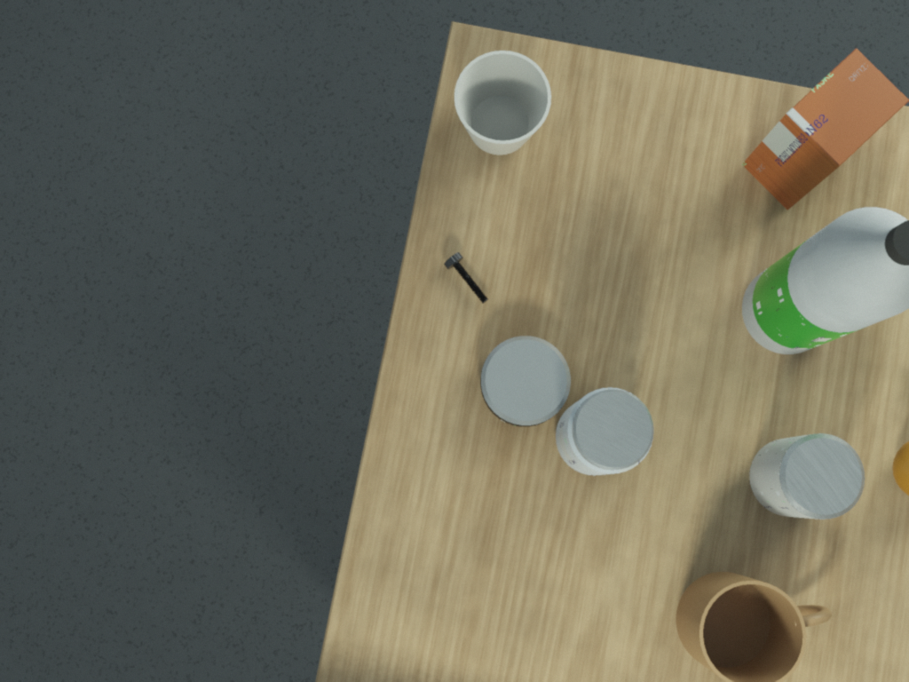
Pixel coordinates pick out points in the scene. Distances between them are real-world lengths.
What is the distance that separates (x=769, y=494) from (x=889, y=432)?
0.158 m

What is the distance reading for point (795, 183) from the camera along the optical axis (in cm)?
105.3

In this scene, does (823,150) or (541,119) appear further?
(541,119)

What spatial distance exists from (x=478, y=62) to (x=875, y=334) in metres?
0.467

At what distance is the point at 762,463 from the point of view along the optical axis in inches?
40.75

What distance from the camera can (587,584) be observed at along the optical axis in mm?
1067

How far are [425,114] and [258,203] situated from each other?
1.125ft

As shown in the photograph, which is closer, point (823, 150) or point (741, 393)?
point (823, 150)

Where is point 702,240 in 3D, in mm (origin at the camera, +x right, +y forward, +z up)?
(245, 1110, 100)

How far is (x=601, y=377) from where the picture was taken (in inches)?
43.02

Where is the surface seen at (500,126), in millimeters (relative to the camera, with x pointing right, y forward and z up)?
(46, 1122, 214)

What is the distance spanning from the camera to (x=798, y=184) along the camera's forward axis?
1050 mm

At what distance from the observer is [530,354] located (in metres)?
1.061

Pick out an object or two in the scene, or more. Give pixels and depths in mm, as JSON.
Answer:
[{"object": "can", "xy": [808, 477], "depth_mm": 970}]

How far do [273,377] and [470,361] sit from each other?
3.101 ft

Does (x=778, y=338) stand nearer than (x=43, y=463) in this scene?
Yes

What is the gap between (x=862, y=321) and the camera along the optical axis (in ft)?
2.886

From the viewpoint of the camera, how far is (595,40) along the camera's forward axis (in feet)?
6.750
